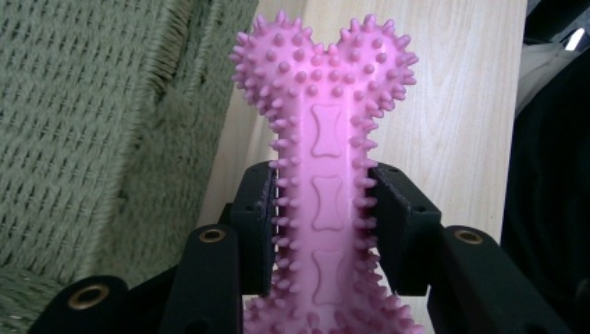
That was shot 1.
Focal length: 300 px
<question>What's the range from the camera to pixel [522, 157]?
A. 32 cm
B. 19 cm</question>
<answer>A. 32 cm</answer>
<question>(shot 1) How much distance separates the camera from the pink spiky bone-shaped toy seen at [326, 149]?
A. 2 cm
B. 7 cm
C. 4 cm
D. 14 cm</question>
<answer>B. 7 cm</answer>
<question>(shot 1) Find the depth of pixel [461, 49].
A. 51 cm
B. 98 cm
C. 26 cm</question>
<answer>C. 26 cm</answer>
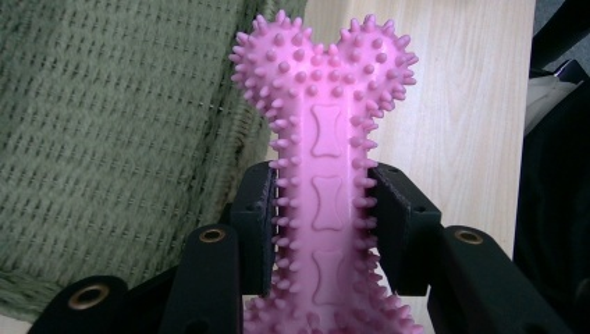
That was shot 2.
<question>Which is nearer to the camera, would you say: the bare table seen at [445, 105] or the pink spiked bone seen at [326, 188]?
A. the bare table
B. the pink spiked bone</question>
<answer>B. the pink spiked bone</answer>
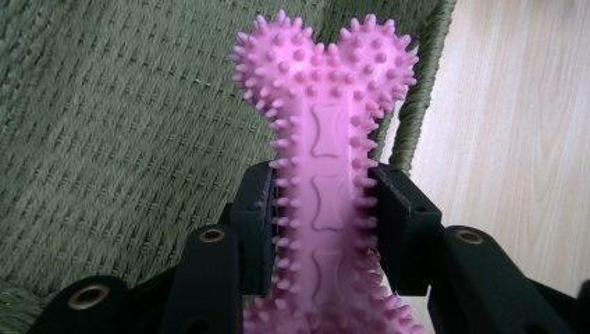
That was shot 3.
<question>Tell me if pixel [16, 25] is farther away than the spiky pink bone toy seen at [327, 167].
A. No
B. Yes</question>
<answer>B. Yes</answer>
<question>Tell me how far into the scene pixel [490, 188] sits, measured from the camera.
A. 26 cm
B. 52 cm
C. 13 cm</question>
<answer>A. 26 cm</answer>
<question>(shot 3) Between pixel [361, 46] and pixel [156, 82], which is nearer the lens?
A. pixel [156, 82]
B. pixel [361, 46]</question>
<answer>B. pixel [361, 46]</answer>
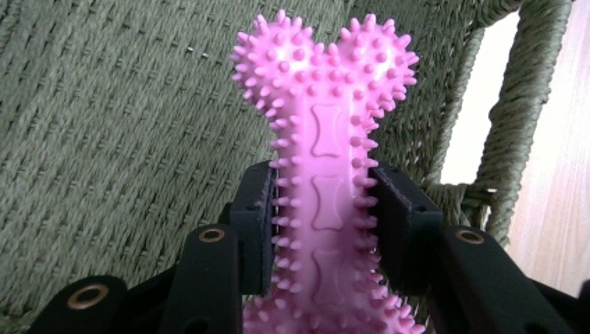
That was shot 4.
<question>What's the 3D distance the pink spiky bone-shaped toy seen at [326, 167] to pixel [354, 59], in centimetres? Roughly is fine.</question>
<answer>3 cm</answer>
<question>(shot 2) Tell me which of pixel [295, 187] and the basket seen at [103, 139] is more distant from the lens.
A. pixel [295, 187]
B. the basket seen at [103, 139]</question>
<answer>B. the basket seen at [103, 139]</answer>
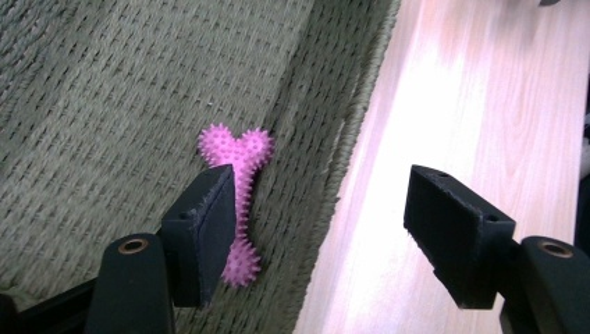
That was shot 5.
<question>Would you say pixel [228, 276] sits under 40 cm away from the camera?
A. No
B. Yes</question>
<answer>B. Yes</answer>
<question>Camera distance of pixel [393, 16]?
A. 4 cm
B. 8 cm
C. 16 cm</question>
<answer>C. 16 cm</answer>
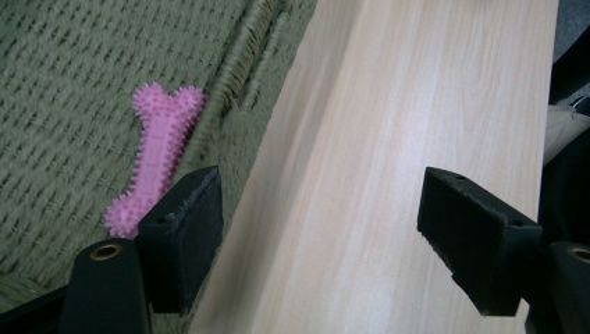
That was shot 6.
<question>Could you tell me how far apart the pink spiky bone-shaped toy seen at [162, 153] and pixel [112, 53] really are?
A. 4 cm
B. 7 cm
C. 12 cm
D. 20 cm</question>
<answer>C. 12 cm</answer>
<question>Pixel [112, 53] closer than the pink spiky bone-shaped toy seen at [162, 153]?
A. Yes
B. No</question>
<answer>B. No</answer>
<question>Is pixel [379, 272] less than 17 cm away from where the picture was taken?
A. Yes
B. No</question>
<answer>B. No</answer>
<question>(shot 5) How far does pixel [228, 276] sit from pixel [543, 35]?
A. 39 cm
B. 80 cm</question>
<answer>A. 39 cm</answer>
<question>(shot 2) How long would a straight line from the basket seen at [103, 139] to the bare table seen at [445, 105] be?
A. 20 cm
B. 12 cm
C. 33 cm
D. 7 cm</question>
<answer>C. 33 cm</answer>
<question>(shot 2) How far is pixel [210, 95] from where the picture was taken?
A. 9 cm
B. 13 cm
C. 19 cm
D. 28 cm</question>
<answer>D. 28 cm</answer>
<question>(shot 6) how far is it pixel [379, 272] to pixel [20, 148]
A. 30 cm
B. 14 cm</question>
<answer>A. 30 cm</answer>
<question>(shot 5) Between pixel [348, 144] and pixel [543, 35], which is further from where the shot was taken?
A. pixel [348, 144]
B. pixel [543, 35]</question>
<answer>B. pixel [543, 35]</answer>
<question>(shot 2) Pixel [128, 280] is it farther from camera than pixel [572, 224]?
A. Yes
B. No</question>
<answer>B. No</answer>
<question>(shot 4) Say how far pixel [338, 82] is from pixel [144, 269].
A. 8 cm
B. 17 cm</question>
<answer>B. 17 cm</answer>
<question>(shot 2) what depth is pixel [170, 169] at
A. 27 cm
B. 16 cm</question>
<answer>A. 27 cm</answer>
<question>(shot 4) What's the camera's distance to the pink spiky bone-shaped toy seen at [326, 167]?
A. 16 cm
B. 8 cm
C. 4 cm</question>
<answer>B. 8 cm</answer>
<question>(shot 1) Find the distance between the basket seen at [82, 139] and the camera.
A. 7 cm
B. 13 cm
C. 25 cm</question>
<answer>C. 25 cm</answer>
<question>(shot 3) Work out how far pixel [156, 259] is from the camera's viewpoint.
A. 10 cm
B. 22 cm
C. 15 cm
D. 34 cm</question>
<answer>B. 22 cm</answer>
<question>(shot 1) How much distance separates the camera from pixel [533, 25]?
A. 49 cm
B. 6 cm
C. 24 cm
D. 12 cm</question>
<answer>A. 49 cm</answer>
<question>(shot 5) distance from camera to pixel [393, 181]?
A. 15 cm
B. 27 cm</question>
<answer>B. 27 cm</answer>
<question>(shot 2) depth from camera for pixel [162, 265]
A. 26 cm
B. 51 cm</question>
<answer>A. 26 cm</answer>
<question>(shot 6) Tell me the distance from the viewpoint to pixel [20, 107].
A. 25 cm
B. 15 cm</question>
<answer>A. 25 cm</answer>
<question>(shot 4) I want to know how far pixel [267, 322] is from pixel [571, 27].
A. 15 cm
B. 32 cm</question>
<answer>B. 32 cm</answer>
